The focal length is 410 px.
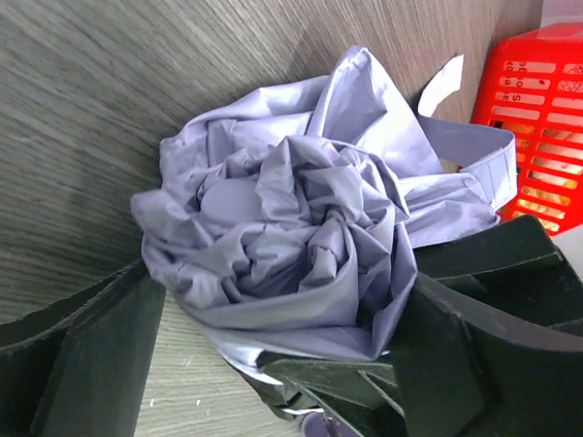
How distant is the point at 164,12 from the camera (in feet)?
0.396

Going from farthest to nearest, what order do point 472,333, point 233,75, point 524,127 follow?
1. point 524,127
2. point 233,75
3. point 472,333

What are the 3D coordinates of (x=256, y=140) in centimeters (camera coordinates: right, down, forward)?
(-1.2, -2.7, 14.3)

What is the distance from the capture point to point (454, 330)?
88 millimetres

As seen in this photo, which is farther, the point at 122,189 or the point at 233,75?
the point at 233,75

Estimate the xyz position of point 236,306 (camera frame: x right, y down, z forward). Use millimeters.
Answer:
(-14, 23, 105)

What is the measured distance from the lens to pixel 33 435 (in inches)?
2.79

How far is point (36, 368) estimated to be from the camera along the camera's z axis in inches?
2.82

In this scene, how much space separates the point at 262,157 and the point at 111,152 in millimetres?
46

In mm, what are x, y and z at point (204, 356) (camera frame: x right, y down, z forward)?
(-43, 68, 197)

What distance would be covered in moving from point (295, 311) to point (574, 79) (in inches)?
15.15

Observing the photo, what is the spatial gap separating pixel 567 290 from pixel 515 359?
0.117 metres

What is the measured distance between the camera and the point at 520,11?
44.7cm

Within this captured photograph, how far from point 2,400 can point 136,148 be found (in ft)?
0.276

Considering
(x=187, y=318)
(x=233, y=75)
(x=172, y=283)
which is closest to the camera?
(x=172, y=283)

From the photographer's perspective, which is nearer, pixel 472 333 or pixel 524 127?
pixel 472 333

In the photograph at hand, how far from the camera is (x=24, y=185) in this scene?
0.345ft

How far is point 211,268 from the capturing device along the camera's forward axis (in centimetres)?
10.5

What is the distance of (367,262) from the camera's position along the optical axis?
0.382ft

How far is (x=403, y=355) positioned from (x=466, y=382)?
4.0 centimetres

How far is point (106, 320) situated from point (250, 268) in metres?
0.039

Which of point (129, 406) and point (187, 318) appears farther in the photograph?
point (187, 318)

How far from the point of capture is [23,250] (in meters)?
0.111
